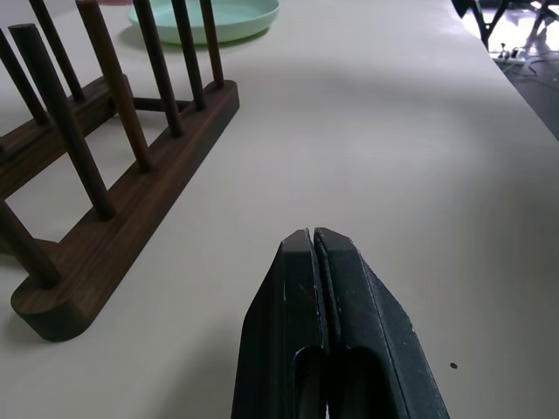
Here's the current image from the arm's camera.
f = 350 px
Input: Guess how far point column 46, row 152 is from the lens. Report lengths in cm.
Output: Around 23 centimetres
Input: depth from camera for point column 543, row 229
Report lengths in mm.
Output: Around 167 millimetres
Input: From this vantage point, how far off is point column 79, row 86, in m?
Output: Around 0.26 metres
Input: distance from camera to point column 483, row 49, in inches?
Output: Around 14 inches
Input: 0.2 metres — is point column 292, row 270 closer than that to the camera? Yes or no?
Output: Yes
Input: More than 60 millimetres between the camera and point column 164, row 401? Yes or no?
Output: Yes
